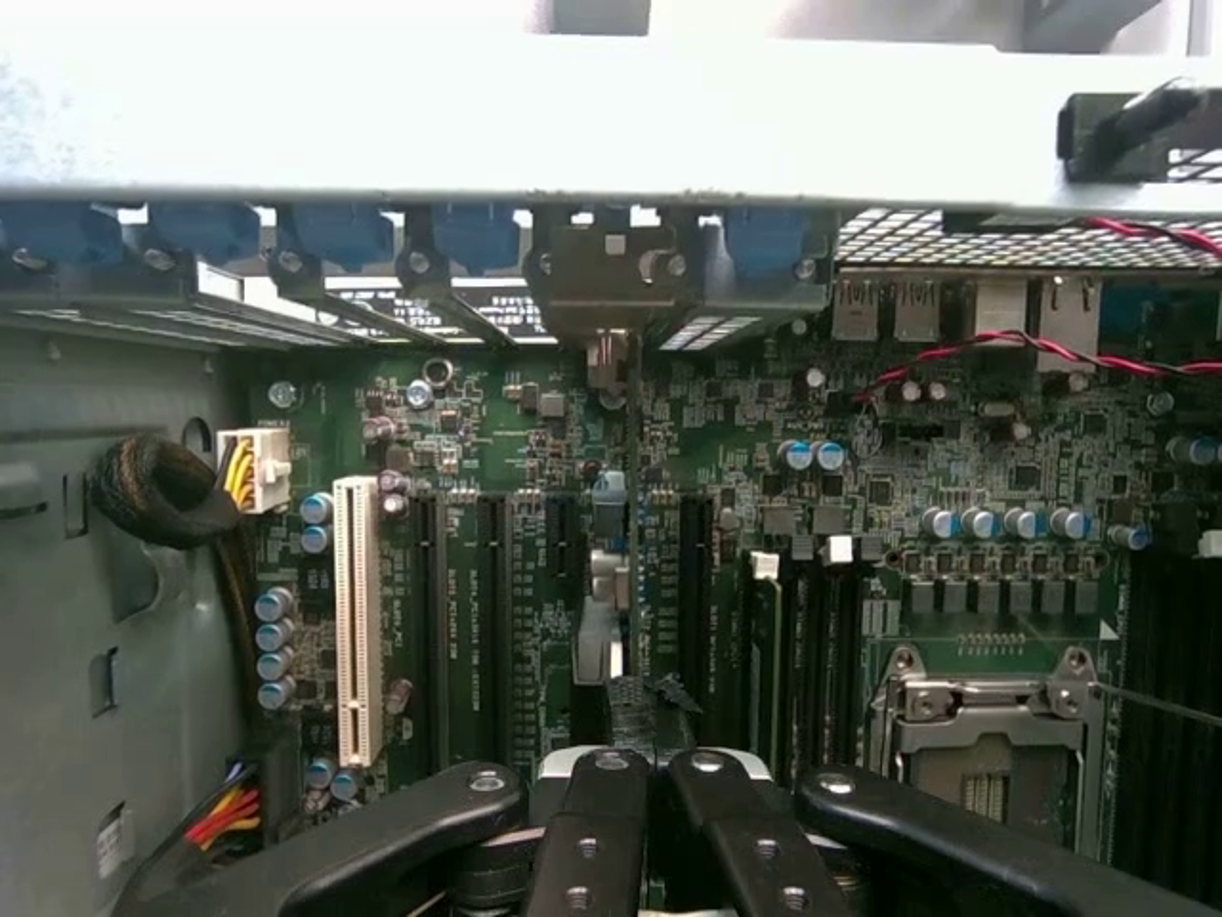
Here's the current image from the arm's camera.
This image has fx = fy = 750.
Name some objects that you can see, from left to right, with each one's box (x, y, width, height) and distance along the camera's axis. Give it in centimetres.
black cable bundle: [92, 434, 149, 116]; 17.1 cm
white power connector: [216, 428, 76, 86]; 21.6 cm
green motherboard: [246, 323, 953, 531]; 23.0 cm

